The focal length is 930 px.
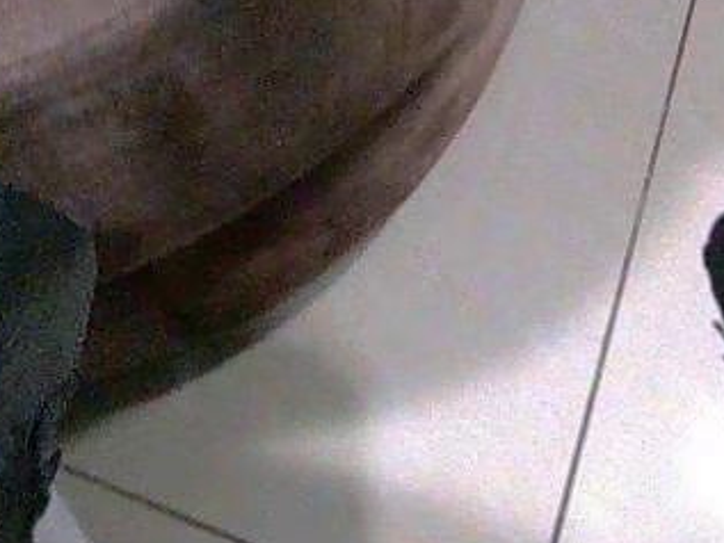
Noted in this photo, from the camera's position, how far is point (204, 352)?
0.548 metres

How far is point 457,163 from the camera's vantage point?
57.8cm

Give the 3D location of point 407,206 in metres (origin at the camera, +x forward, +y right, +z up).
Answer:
(0.571, 0.027, 0.041)

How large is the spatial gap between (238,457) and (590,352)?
0.206m

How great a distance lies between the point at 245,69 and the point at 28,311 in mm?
190

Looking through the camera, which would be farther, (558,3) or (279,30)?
(558,3)

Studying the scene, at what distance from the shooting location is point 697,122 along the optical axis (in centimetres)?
57.7

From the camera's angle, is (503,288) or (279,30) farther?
(503,288)

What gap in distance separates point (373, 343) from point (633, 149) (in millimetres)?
202

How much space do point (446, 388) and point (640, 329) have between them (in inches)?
4.53

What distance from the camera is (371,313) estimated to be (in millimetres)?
551

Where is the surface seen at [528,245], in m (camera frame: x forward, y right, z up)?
(0.557, 0.098, 0.017)

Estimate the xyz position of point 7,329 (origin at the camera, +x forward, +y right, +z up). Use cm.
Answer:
(7.2, -2.8, -0.4)

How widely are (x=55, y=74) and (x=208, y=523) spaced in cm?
35.9

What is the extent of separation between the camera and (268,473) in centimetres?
52.7

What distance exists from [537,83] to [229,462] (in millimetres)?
302

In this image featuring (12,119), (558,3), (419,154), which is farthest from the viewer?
(558,3)

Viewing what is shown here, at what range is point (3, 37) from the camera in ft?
0.677

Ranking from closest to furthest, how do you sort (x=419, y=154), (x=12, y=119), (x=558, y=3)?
(x=12, y=119) → (x=419, y=154) → (x=558, y=3)

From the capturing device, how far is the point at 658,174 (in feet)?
1.858

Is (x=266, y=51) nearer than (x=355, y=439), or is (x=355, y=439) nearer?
(x=266, y=51)

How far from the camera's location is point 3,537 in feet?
0.234

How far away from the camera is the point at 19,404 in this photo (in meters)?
0.074
